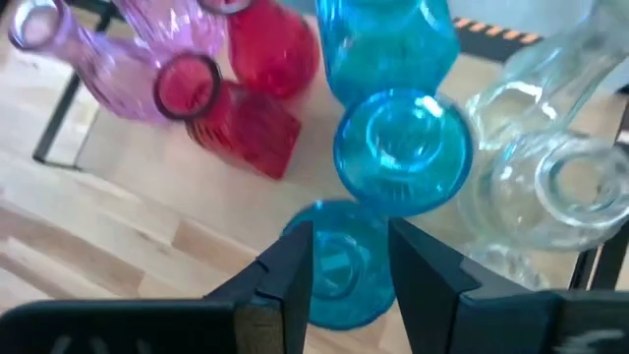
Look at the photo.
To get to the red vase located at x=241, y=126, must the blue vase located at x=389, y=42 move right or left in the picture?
Left.
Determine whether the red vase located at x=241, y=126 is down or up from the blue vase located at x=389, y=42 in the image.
Down.
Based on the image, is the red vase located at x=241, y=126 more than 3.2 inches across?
No.
